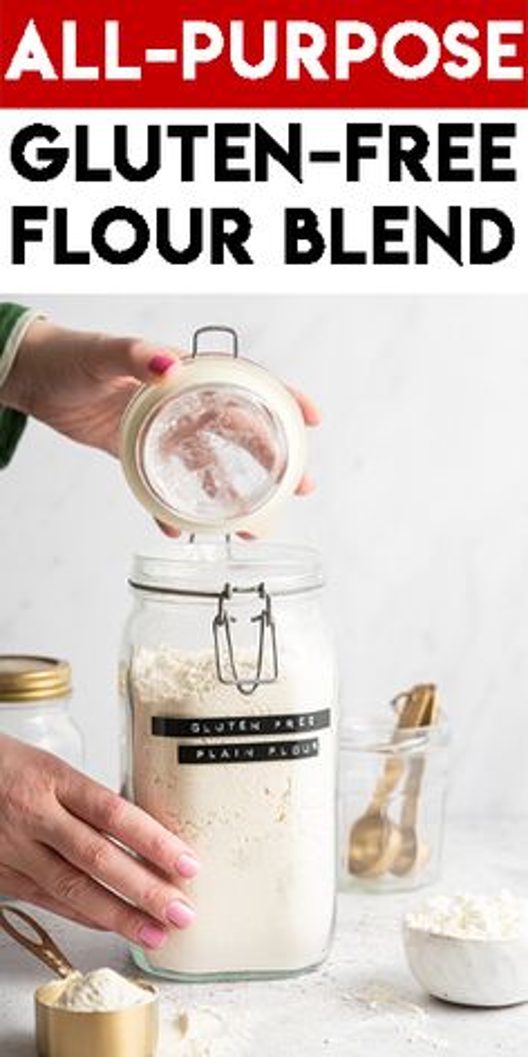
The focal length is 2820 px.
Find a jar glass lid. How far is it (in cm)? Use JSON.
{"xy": [213, 444], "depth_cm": 149.1}
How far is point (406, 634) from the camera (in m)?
1.906
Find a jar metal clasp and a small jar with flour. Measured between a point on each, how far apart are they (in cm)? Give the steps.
Jar metal clasp: pixel (229, 646), depth ~ 149.2 cm
Small jar with flour: pixel (229, 675), depth ~ 149.1 cm
Gap across the image ~ 1.5 cm
Depth gap = 149.2 - 149.1 = 0.1 cm
Straight-line distance = sqrt(gap across the image**2 + depth gap**2) = sqrt(1.5**2 + 0.1**2) = 1.5 cm
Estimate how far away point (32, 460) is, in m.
1.851
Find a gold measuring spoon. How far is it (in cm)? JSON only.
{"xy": [376, 816], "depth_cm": 172.8}
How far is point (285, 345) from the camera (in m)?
1.865
